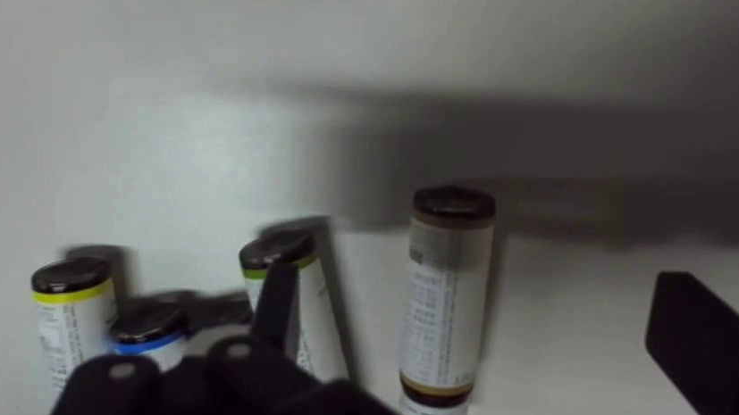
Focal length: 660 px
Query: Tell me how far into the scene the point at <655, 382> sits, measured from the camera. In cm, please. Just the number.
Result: 21.5
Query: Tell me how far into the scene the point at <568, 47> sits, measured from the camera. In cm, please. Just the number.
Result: 18.8
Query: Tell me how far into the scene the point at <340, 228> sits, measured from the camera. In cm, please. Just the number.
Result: 21.0
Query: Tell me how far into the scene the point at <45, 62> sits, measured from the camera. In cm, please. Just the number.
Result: 20.4
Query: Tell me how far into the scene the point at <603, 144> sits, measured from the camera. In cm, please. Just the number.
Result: 19.5
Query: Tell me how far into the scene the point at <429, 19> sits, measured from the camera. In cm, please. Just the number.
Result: 19.0
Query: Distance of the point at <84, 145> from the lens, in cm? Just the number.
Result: 21.1
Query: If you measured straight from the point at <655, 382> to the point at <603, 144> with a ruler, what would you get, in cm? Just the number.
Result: 8.2
